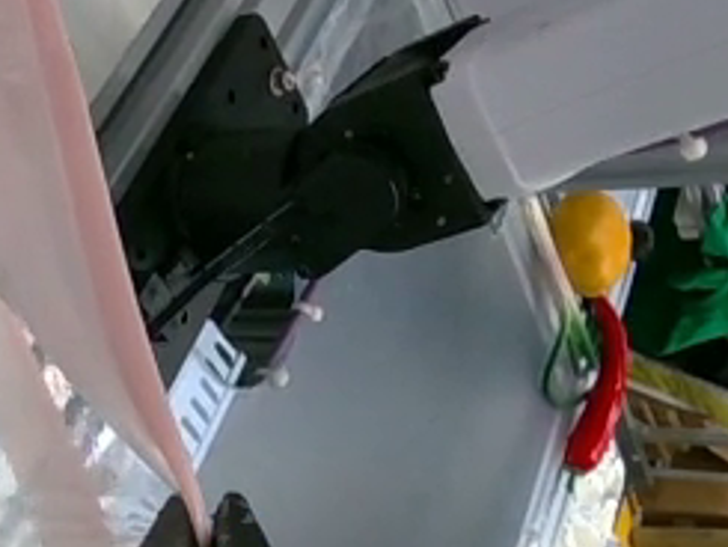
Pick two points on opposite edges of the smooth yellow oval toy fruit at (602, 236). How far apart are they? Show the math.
Physical span ≈ 5.9 cm
Endpoints: (562, 257), (628, 224)
Span in pixels = √((628 - 562)² + (257 - 224)²) = 74 px
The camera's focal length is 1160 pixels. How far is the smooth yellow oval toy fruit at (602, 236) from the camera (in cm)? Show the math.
Distance from the camera = focal length × physical span / span in pixels = 1160 × 5.9 / 74 = 92.5 cm
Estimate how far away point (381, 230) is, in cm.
44.7
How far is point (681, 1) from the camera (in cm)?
36.3
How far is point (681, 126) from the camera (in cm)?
38.7
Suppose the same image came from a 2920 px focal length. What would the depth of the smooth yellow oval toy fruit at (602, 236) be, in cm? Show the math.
Distance from the camera = focal length × physical span / span in pixels = 2920 × 5.9 / 74 = 232.8 cm
